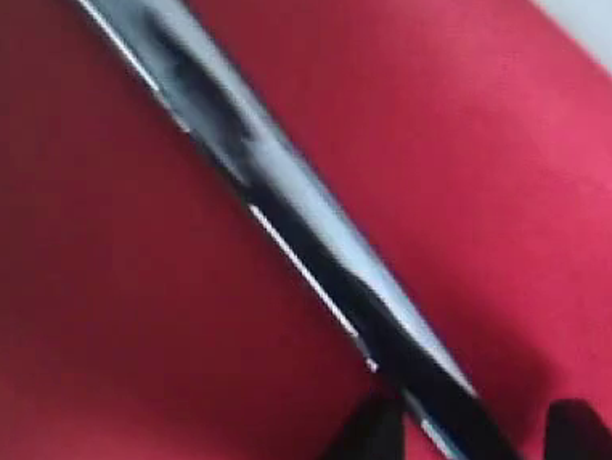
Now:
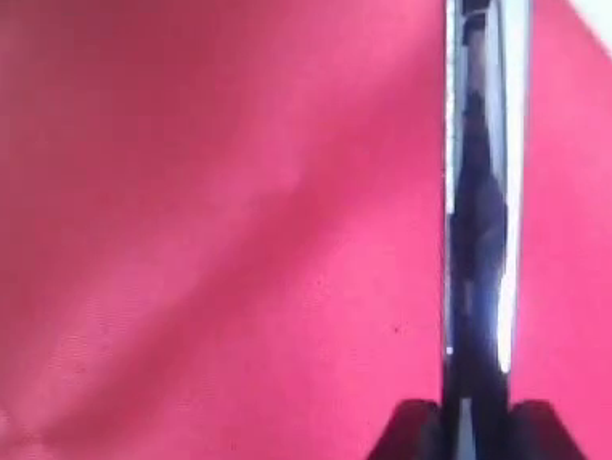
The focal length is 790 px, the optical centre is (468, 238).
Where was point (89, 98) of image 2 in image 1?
out of view
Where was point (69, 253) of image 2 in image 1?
out of view
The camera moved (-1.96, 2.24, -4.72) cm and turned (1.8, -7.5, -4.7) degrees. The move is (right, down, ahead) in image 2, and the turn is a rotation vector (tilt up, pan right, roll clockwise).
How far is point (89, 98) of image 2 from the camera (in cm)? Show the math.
Match in image 1: out of view, so can't triangulate
Depth by eye ≈ 14.8 cm
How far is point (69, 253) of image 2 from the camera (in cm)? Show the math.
Match in image 1: out of view, so can't triangulate
Depth by eye ≈ 15.7 cm
